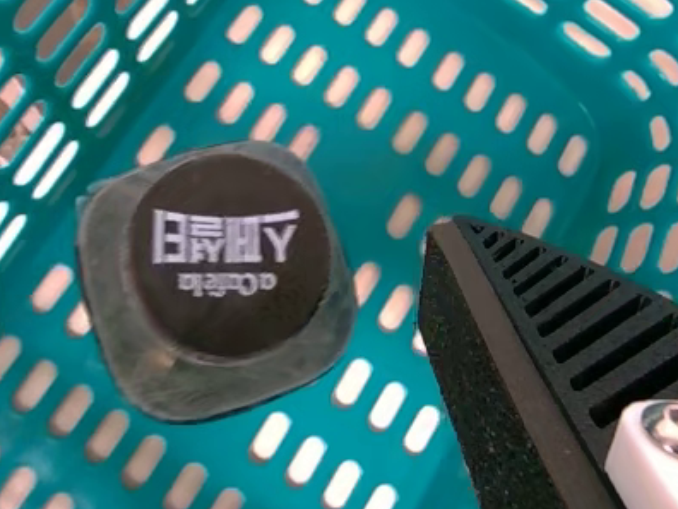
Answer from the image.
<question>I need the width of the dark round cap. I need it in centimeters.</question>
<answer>3.7 centimetres</answer>
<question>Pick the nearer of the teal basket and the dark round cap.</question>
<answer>the dark round cap</answer>
